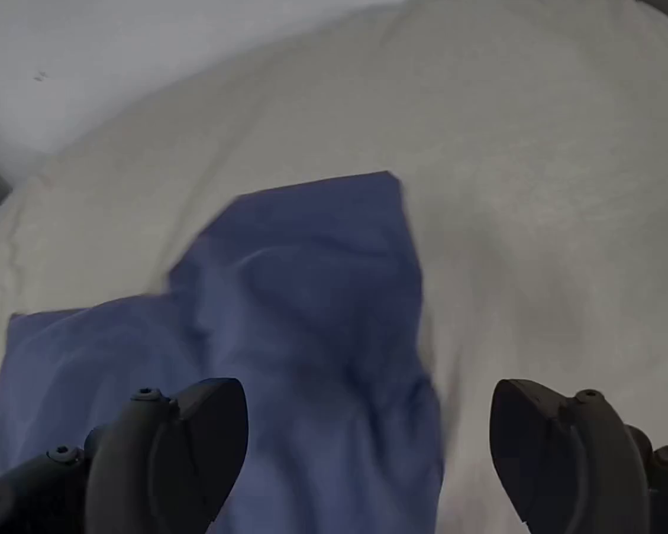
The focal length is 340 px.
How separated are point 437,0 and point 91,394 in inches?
31.68

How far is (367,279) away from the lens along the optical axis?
0.710 ft

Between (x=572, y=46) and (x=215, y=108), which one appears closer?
(x=572, y=46)

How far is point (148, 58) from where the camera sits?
2.258ft

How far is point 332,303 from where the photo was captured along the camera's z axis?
0.704 feet

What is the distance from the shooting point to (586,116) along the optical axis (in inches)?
8.90

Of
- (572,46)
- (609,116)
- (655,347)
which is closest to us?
(655,347)

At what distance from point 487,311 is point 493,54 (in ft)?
1.111

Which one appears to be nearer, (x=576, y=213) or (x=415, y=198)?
(x=576, y=213)

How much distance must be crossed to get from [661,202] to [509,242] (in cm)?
13.3

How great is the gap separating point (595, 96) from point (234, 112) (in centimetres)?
46.2

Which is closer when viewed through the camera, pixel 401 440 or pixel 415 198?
pixel 401 440

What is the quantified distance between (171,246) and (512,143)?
1.089 feet

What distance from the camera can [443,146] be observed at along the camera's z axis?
0.873 ft

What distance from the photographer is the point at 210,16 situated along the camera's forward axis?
0.620 m

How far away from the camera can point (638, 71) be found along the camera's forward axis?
22.8 cm

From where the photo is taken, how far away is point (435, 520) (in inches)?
5.30

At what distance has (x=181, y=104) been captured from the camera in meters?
0.557

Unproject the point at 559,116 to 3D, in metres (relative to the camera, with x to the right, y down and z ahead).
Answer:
(0.205, -0.135, 0.238)

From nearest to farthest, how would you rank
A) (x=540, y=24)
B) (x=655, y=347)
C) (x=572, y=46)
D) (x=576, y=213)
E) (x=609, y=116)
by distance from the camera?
(x=655, y=347) → (x=576, y=213) → (x=609, y=116) → (x=572, y=46) → (x=540, y=24)

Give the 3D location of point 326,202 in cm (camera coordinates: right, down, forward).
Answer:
(-0.6, -5.1, 26.1)

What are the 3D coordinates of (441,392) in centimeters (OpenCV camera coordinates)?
(5.7, 7.0, 17.1)

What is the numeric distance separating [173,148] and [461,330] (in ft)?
1.513
